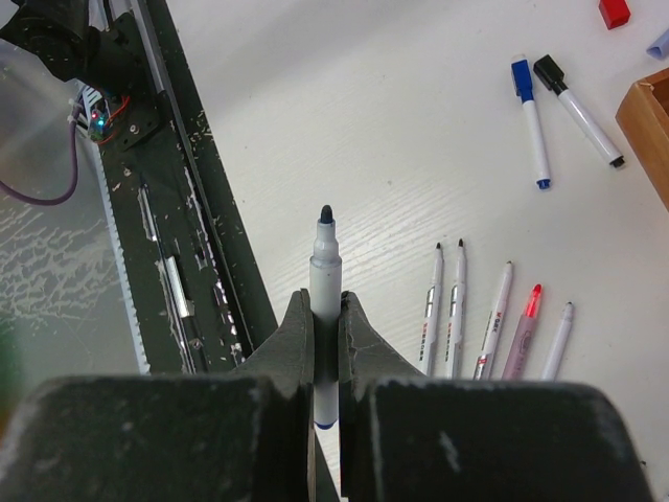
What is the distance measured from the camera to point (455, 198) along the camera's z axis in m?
0.338

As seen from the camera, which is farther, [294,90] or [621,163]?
[294,90]

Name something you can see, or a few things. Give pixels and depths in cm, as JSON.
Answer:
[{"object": "black-ended pen", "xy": [577, 104], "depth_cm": 30.8}, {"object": "blue-ended pen", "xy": [530, 120], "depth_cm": 32.0}]

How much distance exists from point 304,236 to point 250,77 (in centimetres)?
19.9

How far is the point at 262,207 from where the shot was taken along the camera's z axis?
1.349ft

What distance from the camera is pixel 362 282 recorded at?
356 mm

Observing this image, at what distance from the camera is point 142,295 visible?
44.6cm

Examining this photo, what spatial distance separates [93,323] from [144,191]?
164mm

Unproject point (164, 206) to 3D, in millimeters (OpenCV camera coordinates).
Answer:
(-191, -51, 457)

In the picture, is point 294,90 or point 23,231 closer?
point 294,90

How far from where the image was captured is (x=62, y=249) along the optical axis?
0.512 m

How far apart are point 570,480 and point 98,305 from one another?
20.83 inches

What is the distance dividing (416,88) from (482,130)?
7.4cm

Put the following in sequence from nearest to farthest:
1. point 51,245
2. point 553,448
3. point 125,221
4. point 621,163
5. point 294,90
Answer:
point 553,448 → point 621,163 → point 294,90 → point 125,221 → point 51,245

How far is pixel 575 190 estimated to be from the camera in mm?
304

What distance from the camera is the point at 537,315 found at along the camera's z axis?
0.978ft

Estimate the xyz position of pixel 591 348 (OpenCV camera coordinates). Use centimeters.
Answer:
(18.0, 6.7, 28.3)

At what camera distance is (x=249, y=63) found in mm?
452
